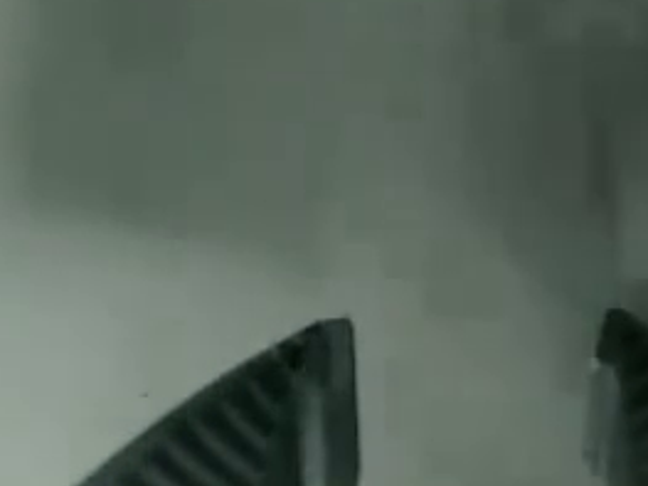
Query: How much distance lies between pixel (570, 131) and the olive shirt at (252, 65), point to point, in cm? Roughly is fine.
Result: 4cm.
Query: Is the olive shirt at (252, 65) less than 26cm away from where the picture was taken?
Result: Yes.
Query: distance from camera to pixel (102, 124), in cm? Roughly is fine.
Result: 14cm.
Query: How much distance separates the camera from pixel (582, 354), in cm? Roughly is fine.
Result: 14cm.
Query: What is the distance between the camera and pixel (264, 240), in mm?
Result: 143mm.
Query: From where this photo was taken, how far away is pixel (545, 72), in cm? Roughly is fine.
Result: 13cm.
